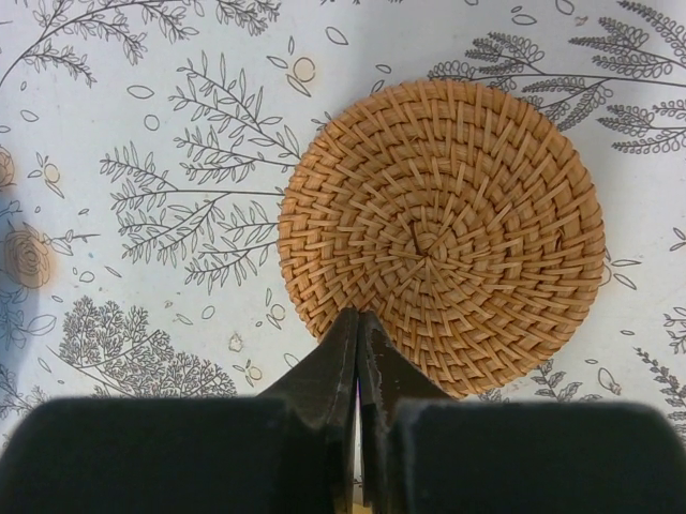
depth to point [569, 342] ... 14 centimeters.
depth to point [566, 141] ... 12 centimeters.
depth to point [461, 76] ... 13 centimeters.
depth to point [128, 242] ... 19 centimeters.
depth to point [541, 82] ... 12 centimeters.
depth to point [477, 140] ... 13 centimeters.
